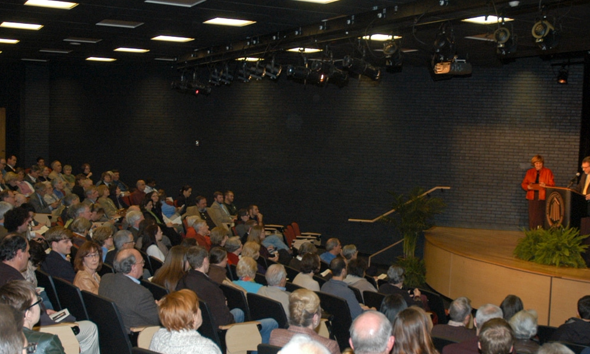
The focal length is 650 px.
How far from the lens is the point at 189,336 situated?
3.41m

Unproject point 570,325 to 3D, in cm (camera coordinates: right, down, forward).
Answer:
(236, 127, 551)

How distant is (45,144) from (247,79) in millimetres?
7116

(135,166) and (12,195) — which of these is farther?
(135,166)

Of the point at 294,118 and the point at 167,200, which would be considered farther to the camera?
the point at 294,118

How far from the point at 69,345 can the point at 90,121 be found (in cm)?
1288

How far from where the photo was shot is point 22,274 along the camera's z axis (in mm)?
4913

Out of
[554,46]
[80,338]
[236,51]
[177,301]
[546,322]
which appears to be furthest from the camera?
[236,51]

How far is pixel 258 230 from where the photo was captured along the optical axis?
33.9 ft

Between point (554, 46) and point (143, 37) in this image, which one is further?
point (143, 37)

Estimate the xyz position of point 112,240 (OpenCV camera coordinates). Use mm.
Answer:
(-1997, 702, 7136)

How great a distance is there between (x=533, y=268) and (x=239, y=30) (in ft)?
18.2

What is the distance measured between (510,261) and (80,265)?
20.2 ft

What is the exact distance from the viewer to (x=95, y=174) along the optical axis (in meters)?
16.1

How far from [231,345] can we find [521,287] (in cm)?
539

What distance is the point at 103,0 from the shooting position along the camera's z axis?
332 inches

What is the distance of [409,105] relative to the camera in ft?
45.1

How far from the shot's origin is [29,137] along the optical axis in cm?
1624

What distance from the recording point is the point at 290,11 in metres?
8.58

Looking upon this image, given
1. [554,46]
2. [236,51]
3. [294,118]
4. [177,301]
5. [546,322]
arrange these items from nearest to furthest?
[177,301] < [554,46] < [546,322] < [236,51] < [294,118]

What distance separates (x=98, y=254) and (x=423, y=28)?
4899mm

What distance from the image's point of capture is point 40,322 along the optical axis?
164 inches

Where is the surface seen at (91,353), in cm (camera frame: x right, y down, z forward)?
(-140, 122, 445)
